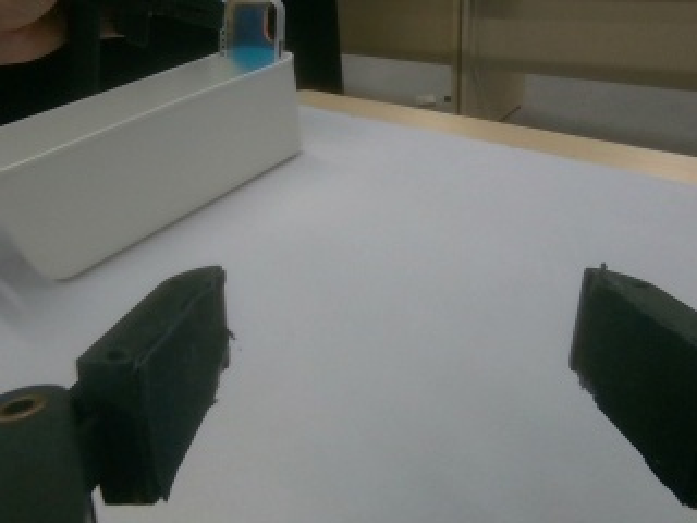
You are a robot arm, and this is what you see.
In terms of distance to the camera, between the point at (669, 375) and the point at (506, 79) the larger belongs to the point at (506, 79).
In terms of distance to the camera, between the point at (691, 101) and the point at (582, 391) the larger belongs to the point at (691, 101).
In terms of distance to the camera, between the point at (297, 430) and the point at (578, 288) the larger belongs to the point at (578, 288).
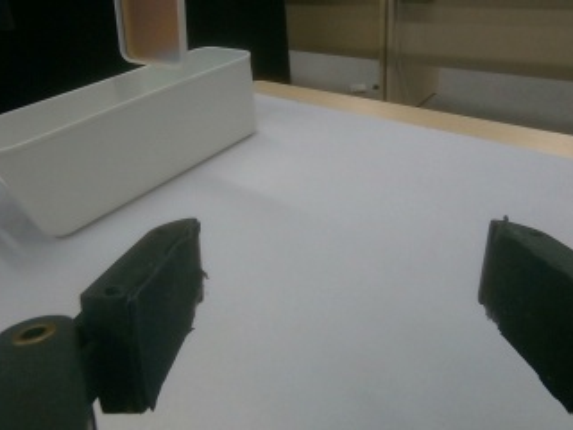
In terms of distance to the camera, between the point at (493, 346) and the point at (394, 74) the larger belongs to the point at (394, 74).
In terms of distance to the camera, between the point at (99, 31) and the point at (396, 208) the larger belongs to the point at (99, 31).
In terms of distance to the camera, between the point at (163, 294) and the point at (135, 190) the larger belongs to the point at (135, 190).
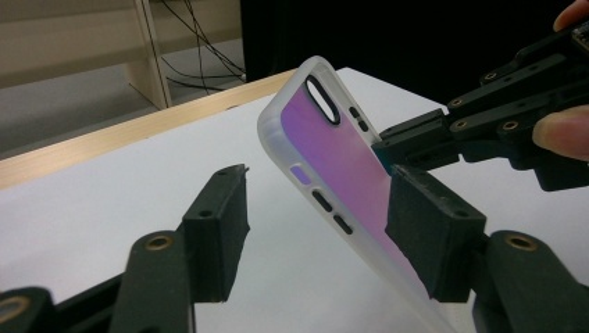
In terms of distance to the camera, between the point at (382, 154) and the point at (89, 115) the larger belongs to the point at (89, 115).
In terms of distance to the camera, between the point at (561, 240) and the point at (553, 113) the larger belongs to the point at (561, 240).
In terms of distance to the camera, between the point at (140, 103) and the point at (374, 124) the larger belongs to the point at (140, 103).
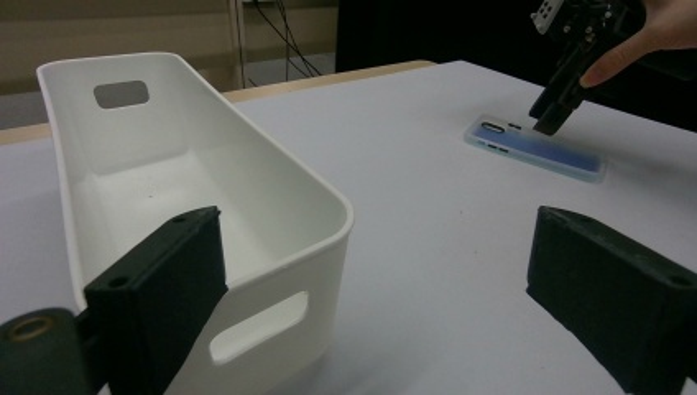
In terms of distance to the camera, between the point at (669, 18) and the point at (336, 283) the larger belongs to the point at (669, 18).
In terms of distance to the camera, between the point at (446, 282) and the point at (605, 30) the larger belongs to the point at (605, 30).
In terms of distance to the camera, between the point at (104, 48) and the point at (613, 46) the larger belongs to the point at (104, 48).
